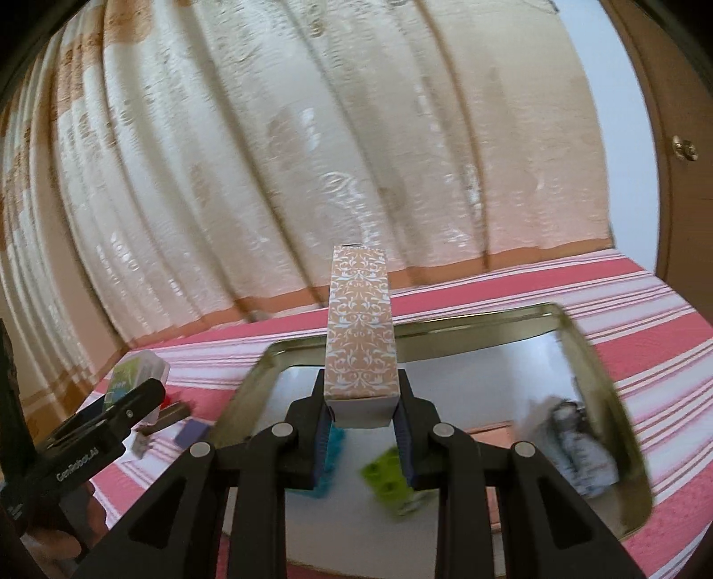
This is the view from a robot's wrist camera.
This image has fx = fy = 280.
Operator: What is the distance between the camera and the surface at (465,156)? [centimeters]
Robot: The depth is 29.8 cm.
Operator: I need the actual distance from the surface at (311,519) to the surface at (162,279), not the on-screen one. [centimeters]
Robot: About 50.6 cm.
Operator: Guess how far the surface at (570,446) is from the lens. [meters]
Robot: I'd estimate 0.103 m.
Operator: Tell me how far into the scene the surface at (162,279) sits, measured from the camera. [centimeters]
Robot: Estimated at 44.0 cm.
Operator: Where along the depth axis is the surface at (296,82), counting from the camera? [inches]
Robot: About 10.1 in.
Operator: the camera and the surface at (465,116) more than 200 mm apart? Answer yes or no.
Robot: yes
